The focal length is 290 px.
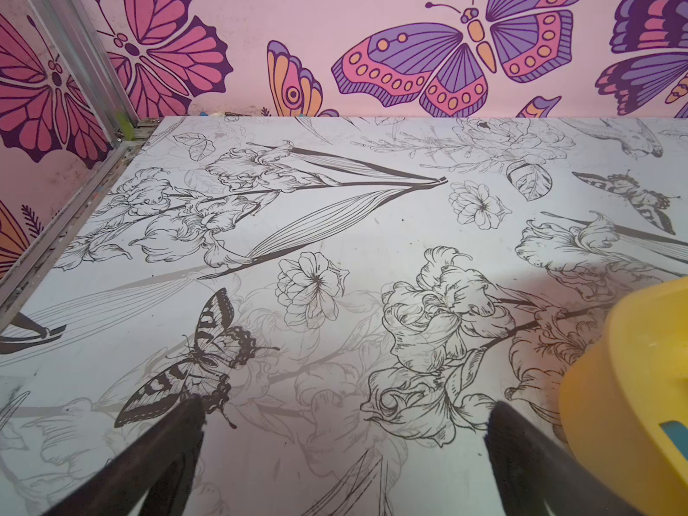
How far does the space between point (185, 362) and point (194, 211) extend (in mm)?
141

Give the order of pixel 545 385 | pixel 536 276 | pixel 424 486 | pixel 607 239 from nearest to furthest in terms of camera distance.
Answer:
pixel 424 486 → pixel 545 385 → pixel 536 276 → pixel 607 239

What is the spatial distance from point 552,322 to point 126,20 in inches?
21.36

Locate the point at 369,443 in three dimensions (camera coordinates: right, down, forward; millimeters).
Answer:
(14, 96, 161)

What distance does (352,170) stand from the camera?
1.024 ft

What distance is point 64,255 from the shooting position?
25.0 centimetres

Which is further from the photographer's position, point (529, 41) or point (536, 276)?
point (529, 41)

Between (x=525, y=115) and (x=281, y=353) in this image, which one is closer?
(x=281, y=353)

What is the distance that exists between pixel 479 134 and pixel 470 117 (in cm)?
6.2

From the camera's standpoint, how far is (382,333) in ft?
0.651

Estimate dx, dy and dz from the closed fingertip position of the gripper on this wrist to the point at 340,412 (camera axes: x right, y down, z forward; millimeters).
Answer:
(-5, 36, 75)

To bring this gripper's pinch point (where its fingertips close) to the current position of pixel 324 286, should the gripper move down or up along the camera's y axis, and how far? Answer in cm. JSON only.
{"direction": "up", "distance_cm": 2.9}

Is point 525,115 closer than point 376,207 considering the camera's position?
No

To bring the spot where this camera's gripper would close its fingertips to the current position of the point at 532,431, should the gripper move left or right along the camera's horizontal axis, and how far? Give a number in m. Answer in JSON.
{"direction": "right", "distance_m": 0.046}

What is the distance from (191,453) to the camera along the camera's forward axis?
91mm

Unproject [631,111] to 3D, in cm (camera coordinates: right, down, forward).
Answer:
(40.6, -19.4, 39.1)

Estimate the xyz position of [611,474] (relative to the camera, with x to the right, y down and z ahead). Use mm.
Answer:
(120, 91, 126)

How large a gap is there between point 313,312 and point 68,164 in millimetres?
382

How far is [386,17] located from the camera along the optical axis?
1.094 feet

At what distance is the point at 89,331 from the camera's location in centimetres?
20.6

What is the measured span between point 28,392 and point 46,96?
0.331 m

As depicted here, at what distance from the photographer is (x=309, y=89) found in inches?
15.39

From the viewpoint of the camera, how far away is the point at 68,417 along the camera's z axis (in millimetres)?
173

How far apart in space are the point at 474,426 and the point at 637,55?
0.478 metres

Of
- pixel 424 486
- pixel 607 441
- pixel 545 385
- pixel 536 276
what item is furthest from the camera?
pixel 536 276

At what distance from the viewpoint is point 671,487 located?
0.100 meters

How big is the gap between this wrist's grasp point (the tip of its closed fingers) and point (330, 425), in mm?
83
